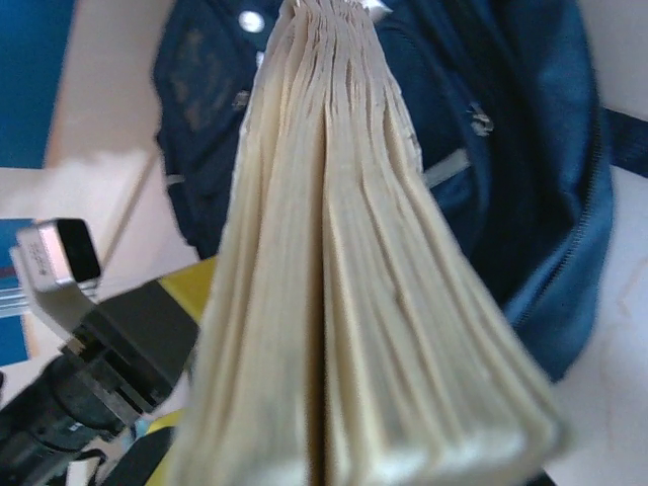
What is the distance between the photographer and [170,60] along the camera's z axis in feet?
1.243

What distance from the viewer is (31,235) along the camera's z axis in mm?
233

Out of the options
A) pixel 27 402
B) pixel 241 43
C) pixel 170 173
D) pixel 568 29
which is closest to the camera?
pixel 568 29

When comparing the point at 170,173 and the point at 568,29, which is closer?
the point at 568,29

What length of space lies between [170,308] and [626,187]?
0.787ft

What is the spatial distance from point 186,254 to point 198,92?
0.821 ft

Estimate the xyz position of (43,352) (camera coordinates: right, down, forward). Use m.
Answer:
(-0.559, 0.225, 0.791)

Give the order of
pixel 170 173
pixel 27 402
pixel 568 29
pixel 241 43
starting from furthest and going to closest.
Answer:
pixel 170 173 > pixel 241 43 > pixel 27 402 > pixel 568 29

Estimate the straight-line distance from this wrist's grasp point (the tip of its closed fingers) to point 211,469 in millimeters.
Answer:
39

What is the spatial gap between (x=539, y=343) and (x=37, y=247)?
0.292 m

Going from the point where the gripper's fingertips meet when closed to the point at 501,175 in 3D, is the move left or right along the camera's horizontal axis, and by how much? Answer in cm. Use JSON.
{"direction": "right", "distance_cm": 8.7}

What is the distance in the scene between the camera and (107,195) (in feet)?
2.172

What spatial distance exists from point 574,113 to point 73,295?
0.294 metres

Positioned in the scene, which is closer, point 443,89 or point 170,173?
point 443,89

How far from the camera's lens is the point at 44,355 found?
0.788 metres

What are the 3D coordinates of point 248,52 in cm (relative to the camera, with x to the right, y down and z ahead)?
(-5.6, -14.6, 30.5)

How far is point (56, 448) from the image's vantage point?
0.239m

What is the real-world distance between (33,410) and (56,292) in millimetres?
72

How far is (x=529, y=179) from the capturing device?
192 mm

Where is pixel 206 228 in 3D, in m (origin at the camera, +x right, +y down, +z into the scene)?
(-0.107, -0.012, 0.369)

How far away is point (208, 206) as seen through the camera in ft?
1.183

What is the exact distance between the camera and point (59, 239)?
0.236 metres

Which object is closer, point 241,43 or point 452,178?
point 452,178

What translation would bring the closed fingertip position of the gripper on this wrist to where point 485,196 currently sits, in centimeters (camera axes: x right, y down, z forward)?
(7.9, -5.6, 10.0)

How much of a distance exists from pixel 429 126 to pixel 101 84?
0.446 meters

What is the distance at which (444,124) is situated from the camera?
7.96 inches

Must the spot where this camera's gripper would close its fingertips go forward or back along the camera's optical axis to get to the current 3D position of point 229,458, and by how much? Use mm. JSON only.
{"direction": "back", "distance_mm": 35}
